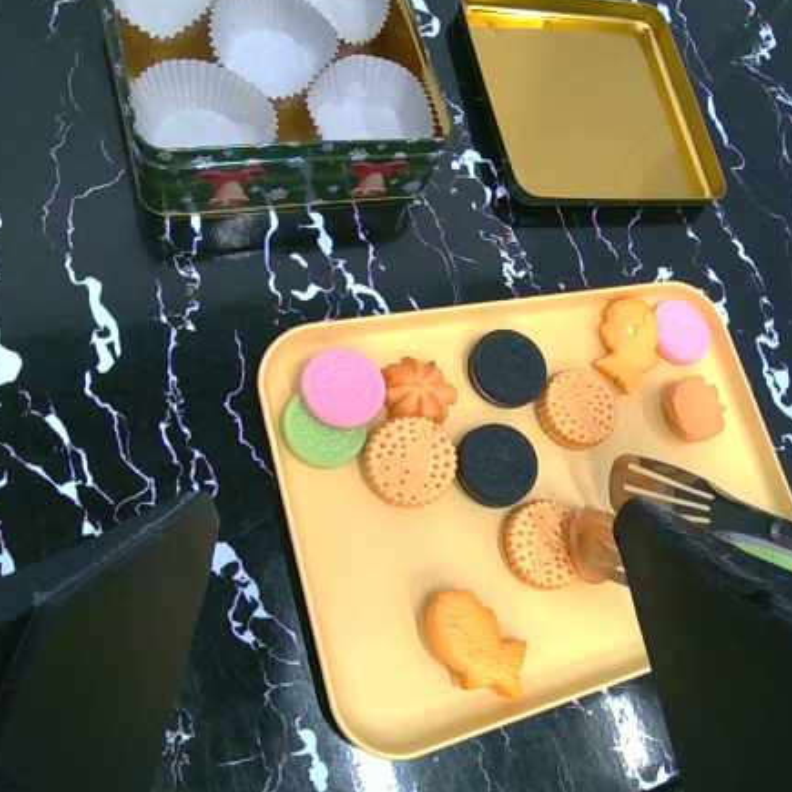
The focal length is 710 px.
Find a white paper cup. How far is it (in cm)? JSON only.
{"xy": [192, 102], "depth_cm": 39.5}
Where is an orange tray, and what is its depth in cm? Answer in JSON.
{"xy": [374, 561], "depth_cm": 35.9}
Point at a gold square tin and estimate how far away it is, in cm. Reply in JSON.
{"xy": [588, 88], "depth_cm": 51.7}
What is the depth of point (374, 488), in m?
0.364
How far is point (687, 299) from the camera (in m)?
0.472
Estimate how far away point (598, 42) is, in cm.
53.6
